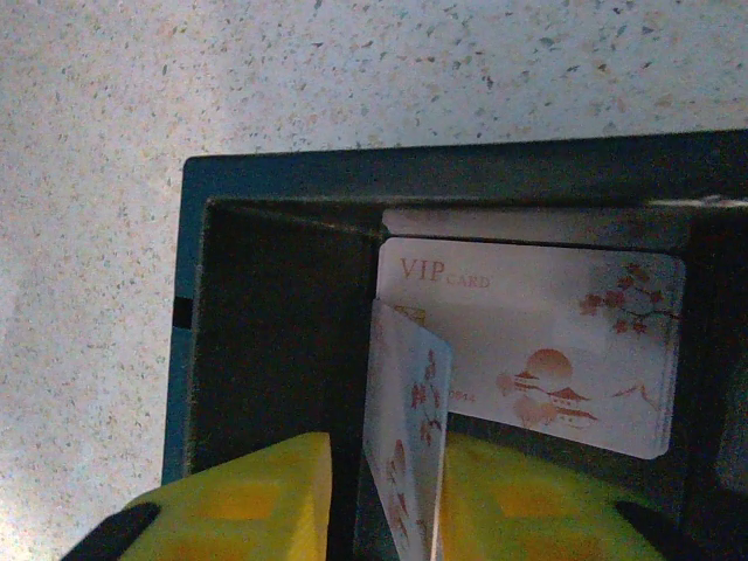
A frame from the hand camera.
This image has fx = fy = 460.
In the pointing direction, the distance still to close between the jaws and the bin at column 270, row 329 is 35 millimeters.
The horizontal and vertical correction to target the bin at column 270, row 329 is 29 millimeters left and 8 millimeters up.
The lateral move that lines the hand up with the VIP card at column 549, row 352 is 48 millimeters right.
